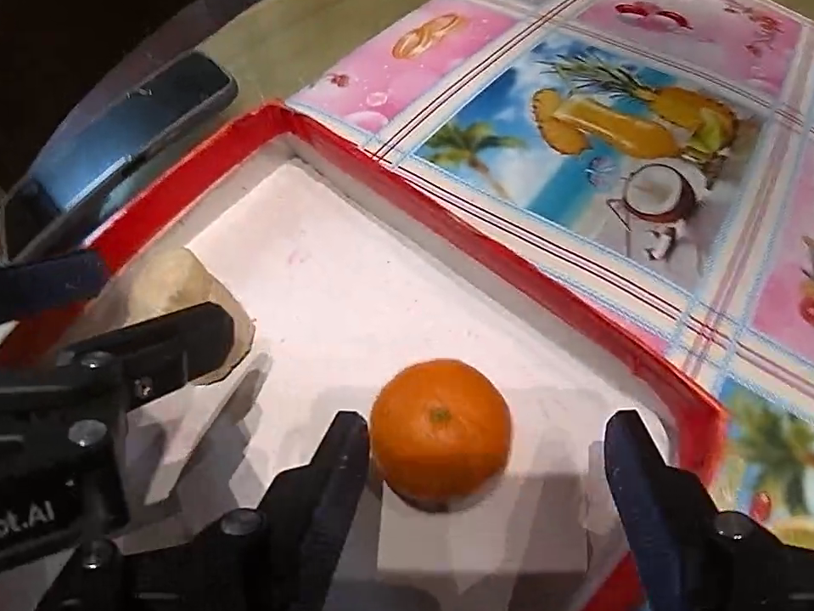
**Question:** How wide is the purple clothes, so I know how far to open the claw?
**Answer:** Purple clothes not found

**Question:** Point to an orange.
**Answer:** x=441, y=430

